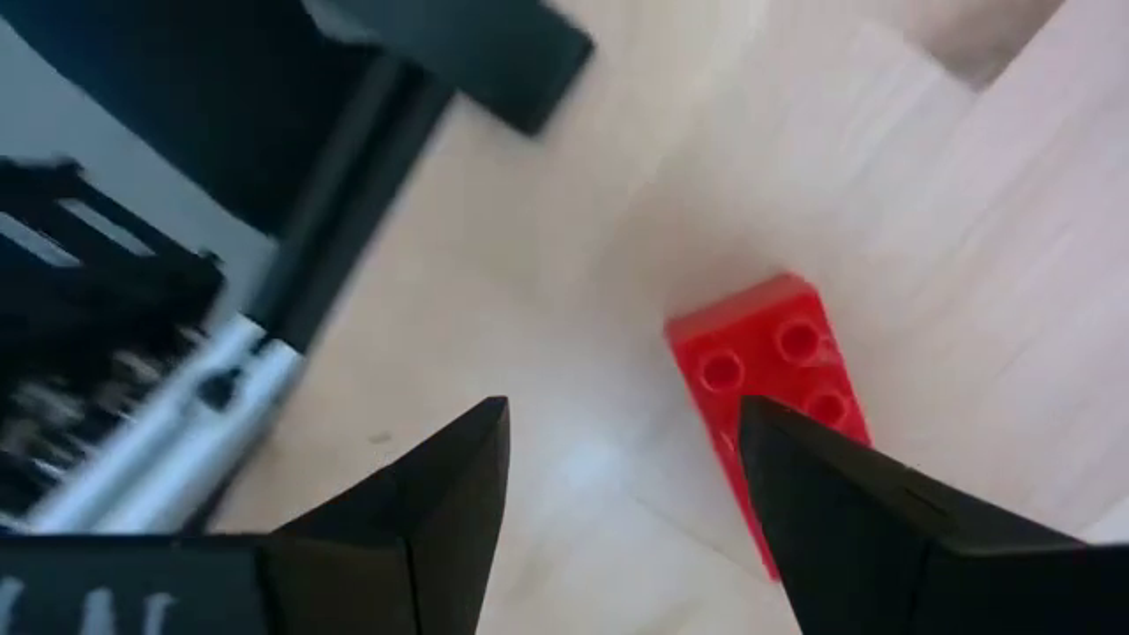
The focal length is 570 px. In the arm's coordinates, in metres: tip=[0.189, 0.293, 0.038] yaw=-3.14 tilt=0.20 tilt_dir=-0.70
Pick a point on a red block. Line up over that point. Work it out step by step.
Red block: pixel (754, 346)
Going straight down, the gripper lands at: (627, 369)
Offset right in the image ≈ 0.026 m
Offset up in the image ≈ 0.011 m
Image right, in the arm's axes = (cos(yaw), sin(yaw)) = (cos(-3.14), sin(-3.14)) = (-1.000, -0.002)
Image up, in the arm's axes = (-sin(yaw), cos(yaw)) = (0.002, -1.000)
Move = offset right · image right + offset up · image up = 0.026 · (-1.000, -0.002) + 0.011 · (0.002, -1.000) = (-0.026, -0.011) m
Target = tip + move = (0.189, 0.293) + (-0.026, -0.011) = (0.163, 0.282) m
Distance to move = √((-0.026)² + (-0.011)²) = 0.028 m
Lined up before the move (within 0.02 m)? 0.028 ≥ 0.02, so no
